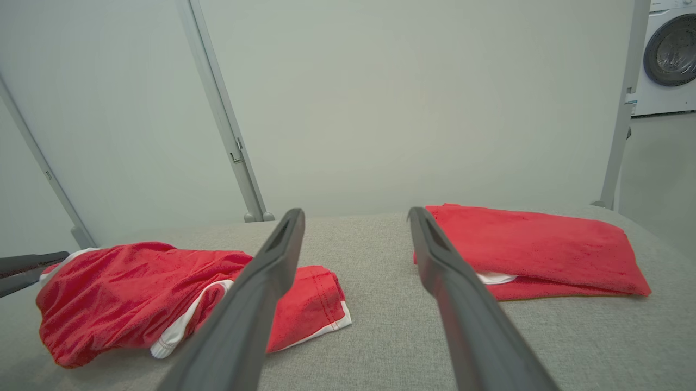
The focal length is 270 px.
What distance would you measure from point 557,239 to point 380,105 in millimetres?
469

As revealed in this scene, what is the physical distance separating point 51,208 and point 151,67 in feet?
2.652

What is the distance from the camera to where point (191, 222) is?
3.085ft

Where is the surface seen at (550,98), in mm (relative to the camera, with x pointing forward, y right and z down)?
(533, 407, -199)

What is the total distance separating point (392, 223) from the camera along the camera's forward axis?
0.426 meters

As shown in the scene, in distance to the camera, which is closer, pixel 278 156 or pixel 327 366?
pixel 327 366

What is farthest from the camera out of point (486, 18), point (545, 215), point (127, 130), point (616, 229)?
point (127, 130)

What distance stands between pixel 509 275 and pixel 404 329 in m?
0.114

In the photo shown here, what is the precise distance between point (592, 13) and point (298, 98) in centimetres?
61.2

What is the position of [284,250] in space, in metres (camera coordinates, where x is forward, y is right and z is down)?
(0.084, -0.020, 0.017)

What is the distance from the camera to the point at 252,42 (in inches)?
25.41

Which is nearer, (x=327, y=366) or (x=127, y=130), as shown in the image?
(x=327, y=366)

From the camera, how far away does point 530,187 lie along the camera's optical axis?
61.5 cm

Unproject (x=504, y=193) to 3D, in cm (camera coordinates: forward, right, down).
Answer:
(63.6, 37.1, -0.7)

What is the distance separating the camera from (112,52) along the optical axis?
0.735 m

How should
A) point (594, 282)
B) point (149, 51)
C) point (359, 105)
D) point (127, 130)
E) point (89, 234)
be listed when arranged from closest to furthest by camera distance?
point (594, 282) < point (359, 105) < point (149, 51) < point (127, 130) < point (89, 234)

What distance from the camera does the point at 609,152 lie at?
54.2cm

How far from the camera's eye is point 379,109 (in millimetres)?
636

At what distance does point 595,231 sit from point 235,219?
0.881 meters

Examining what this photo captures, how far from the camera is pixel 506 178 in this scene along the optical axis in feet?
2.039

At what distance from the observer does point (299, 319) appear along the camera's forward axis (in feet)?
0.781

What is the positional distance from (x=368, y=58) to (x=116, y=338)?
62.2 centimetres

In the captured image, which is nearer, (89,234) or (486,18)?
(486,18)
